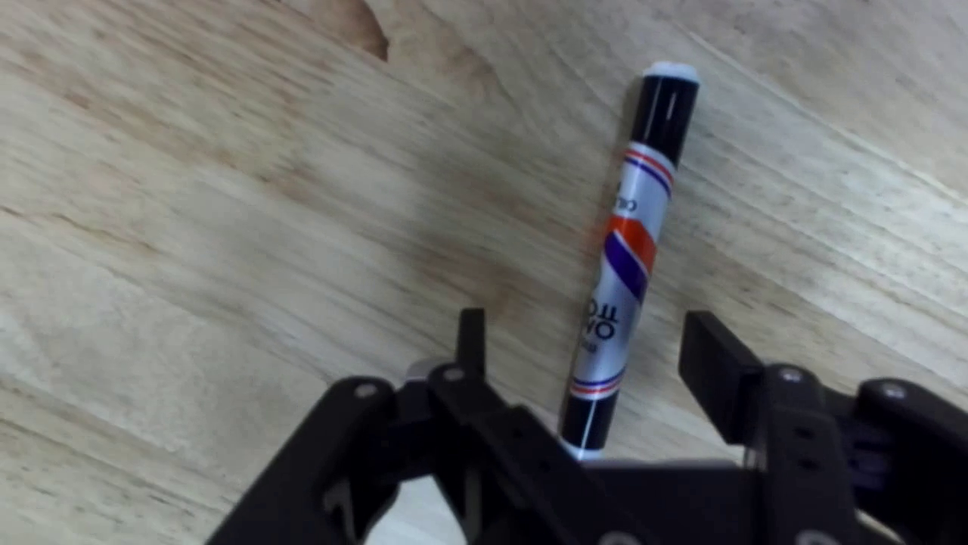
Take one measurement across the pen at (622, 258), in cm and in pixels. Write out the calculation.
Actual size ~ 1.5 cm
Opposite edges: (602, 254), (652, 266)
Size in the image = sqrt((652 - 602)**2 + (266 - 254)**2) = 51 px
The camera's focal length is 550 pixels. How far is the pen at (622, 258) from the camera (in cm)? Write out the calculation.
Depth = focal length * actual size / size in the image = 550 * 1.5 / 51 = 16.2 cm
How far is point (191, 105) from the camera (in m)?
0.171
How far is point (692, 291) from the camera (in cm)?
17.9
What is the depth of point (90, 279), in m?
0.183
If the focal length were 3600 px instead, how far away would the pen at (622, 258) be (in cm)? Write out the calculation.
Depth = focal length * actual size / size in the image = 3600 * 1.5 / 51 = 105.9 cm
